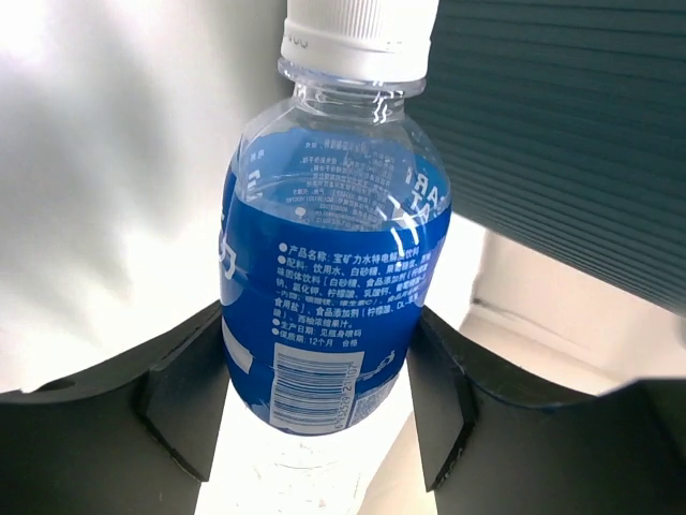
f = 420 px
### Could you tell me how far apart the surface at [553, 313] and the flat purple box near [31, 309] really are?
No flat purple box in view, so I can't say.

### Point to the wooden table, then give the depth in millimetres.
I don't see any wooden table in this image.

